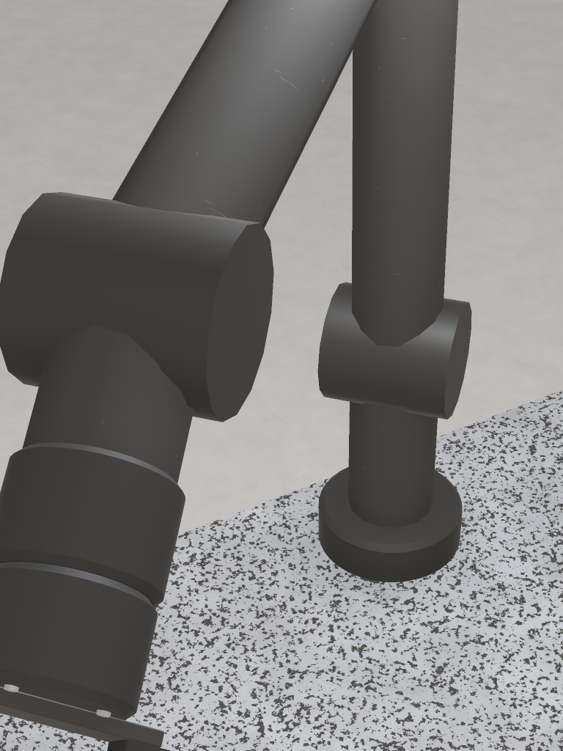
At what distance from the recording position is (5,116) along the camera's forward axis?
11.468 ft

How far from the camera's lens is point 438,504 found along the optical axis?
105.9cm

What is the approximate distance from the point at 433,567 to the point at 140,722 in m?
0.231

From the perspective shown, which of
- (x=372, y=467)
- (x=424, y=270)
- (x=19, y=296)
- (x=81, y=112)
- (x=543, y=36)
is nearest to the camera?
(x=19, y=296)

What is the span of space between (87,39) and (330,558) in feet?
9.853

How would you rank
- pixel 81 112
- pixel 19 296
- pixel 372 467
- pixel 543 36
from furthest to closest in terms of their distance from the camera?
pixel 543 36 > pixel 81 112 > pixel 372 467 > pixel 19 296

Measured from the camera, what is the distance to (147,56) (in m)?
3.756

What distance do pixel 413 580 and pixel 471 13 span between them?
3.124 m

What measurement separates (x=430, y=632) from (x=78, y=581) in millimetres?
533

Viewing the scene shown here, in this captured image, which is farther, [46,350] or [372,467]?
[372,467]

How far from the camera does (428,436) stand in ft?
3.305

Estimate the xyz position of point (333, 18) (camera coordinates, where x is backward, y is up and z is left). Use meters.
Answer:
(-0.655, 0.154, -0.023)

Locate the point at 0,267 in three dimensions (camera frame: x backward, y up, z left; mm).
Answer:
(-2960, 211, 548)

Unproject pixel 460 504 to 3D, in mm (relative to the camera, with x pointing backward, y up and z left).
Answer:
(-1062, -90, -125)

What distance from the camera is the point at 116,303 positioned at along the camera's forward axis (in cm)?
54.9

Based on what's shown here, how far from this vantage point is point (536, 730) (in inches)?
36.95

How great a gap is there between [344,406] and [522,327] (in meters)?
0.405

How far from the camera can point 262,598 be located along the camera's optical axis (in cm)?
103.6

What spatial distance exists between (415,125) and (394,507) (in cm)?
28.9

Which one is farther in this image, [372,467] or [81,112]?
[81,112]

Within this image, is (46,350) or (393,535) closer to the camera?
(46,350)

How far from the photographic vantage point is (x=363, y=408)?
99.2 centimetres

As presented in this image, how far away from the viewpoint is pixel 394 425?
0.989 meters
